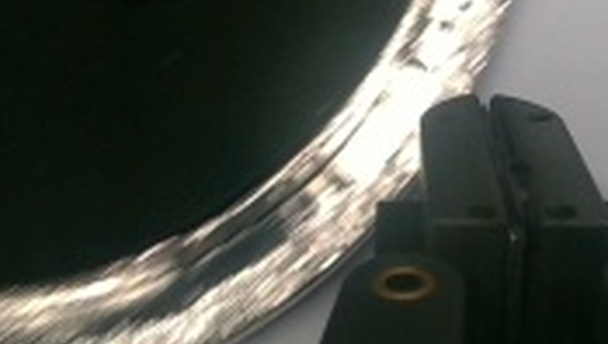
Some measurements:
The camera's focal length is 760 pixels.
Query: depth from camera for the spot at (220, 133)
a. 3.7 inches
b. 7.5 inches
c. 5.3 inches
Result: a
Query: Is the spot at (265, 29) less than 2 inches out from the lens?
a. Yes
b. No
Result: b
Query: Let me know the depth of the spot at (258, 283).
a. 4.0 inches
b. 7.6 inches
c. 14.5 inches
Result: a
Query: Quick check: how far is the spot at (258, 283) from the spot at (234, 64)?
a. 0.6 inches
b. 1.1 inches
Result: b
